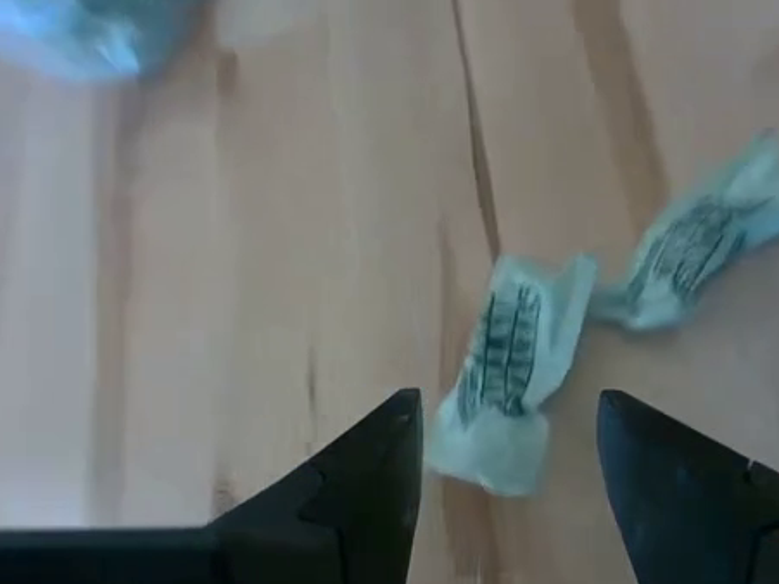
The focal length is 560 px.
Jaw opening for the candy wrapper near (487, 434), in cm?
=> ~2.2 centimetres.
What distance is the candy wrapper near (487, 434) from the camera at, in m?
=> ~0.122 metres.
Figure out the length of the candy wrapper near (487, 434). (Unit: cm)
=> ~5.1 centimetres.
